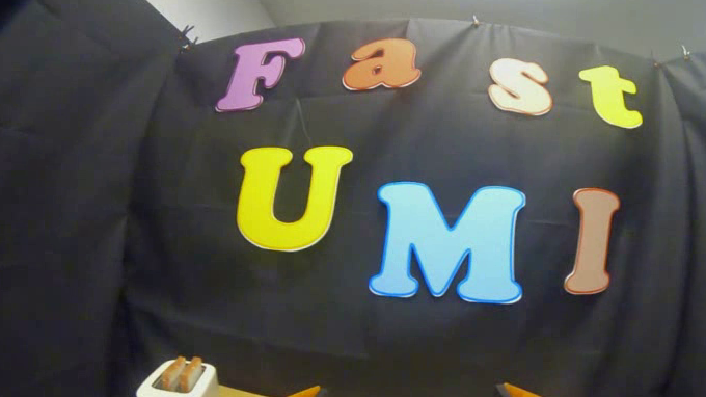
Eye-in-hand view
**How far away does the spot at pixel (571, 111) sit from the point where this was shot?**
Its depth is about 28.2 inches.

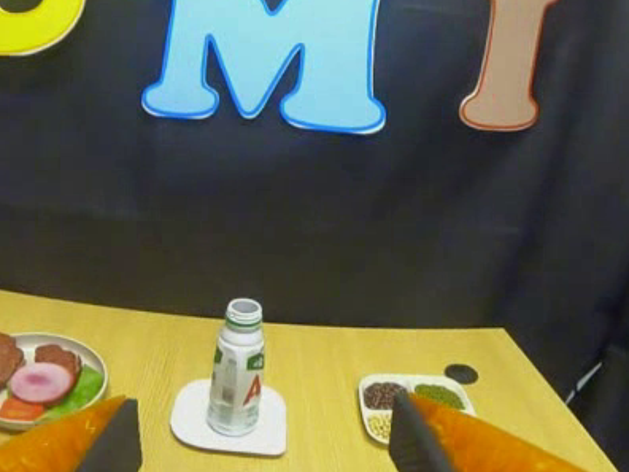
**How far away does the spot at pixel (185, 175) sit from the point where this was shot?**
Its depth is about 28.0 inches.

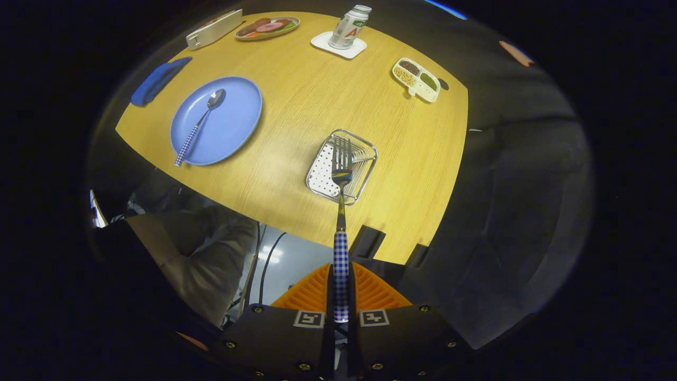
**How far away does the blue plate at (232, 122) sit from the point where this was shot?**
Its depth is about 9.5 inches.

